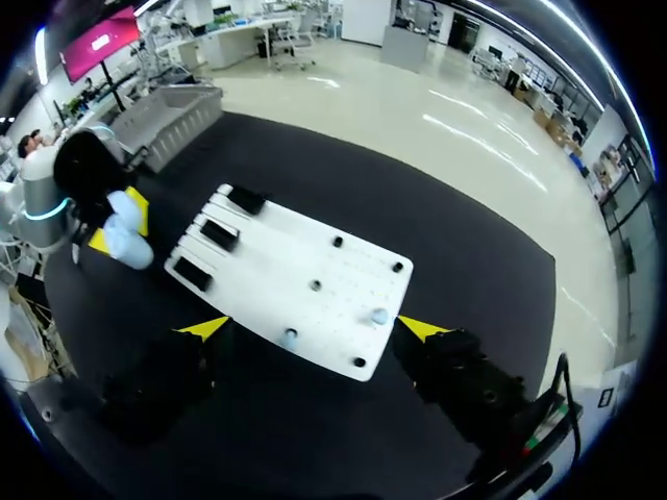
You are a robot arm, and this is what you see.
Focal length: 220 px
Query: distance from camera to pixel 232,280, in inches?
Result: roughly 10 in
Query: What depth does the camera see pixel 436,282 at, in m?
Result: roughly 0.26 m
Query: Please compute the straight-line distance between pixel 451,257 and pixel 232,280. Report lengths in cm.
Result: roughly 29 cm
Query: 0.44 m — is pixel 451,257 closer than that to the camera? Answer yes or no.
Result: yes
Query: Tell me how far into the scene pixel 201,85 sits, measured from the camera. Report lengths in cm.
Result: roughly 38 cm
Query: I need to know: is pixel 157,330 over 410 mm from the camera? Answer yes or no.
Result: no
